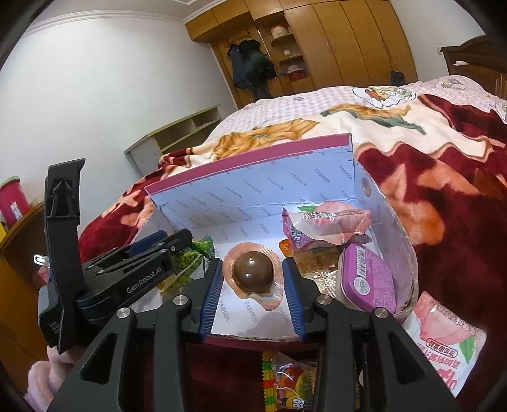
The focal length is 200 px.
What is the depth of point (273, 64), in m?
2.447
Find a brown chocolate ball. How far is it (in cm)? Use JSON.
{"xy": [252, 269], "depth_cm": 10.9}
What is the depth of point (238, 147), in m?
0.618
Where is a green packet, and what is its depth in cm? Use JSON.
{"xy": [192, 260], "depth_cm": 17.5}
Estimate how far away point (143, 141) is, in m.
1.257
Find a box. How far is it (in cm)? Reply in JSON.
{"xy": [231, 199], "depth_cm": 24.6}
